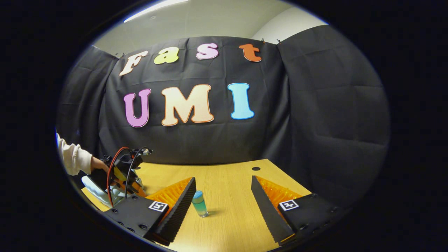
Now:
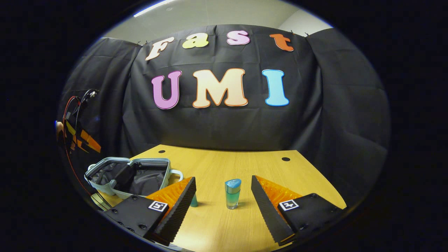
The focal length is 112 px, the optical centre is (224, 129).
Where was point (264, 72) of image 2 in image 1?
[229, 86]
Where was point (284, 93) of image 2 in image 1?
[249, 106]
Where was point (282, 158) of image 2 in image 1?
[252, 168]
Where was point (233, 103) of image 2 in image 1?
[200, 119]
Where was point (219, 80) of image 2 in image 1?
[186, 98]
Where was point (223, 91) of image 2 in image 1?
[189, 108]
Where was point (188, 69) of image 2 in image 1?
[157, 87]
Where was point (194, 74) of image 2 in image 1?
[163, 92]
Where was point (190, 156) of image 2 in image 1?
[164, 173]
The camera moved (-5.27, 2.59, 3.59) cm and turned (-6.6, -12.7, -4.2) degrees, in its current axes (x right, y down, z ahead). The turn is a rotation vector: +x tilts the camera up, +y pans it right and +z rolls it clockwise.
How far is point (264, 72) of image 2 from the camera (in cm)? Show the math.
Same point in image 1: (229, 86)
Lens distortion: too large to triangulate
Depth by eye ≈ 67.4 cm
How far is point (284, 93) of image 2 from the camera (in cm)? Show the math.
Same point in image 1: (249, 106)
Lens distortion: too large to triangulate
Depth by eye ≈ 67.7 cm
